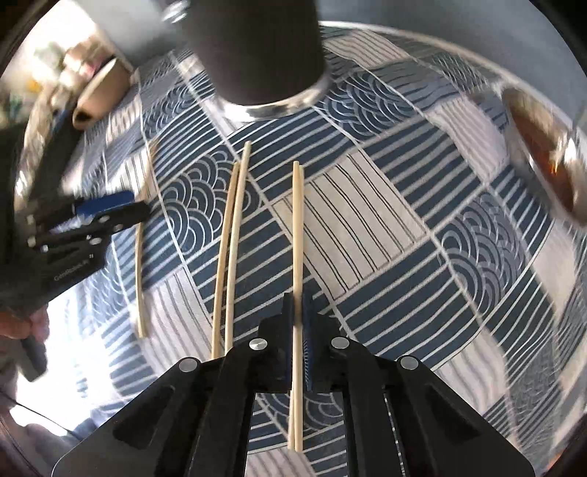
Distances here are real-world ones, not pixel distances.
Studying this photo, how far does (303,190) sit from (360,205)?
3.7 cm

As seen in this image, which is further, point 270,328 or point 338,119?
point 338,119

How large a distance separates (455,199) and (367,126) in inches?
3.29

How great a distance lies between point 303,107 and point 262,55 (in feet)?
0.193

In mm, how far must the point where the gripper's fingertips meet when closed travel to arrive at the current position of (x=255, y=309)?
25

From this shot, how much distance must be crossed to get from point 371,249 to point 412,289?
0.116ft

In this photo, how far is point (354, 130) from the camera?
147mm

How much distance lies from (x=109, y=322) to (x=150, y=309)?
7.0 centimetres

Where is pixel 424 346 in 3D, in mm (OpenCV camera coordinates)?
(80, 62, 110)

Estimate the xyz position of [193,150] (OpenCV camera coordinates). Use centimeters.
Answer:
(-8.7, -8.2, 17.1)

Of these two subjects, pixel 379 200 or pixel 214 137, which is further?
pixel 214 137

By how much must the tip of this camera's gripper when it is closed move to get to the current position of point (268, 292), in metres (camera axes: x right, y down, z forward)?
(-0.016, -0.007, 0.006)

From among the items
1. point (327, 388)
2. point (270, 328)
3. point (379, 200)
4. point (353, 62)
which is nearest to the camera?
point (327, 388)

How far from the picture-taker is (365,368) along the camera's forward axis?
66mm

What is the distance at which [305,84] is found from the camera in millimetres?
147

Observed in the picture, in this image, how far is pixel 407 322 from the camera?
4.55 inches

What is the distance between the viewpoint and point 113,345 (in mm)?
150

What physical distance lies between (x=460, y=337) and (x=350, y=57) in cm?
26.4

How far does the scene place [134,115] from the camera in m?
0.214

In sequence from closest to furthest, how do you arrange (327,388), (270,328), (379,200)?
(327,388), (270,328), (379,200)

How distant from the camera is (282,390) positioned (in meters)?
0.068

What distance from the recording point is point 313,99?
0.521 ft

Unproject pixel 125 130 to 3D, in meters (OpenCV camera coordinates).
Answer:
(-0.226, -0.153, 0.210)

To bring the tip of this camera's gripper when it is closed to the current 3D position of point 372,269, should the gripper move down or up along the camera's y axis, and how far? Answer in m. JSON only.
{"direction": "up", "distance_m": 0.022}

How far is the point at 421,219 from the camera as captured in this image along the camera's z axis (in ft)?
0.414

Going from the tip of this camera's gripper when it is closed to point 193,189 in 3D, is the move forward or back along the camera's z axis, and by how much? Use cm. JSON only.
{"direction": "forward", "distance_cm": 3.2}

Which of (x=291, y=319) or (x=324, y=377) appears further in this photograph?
(x=291, y=319)
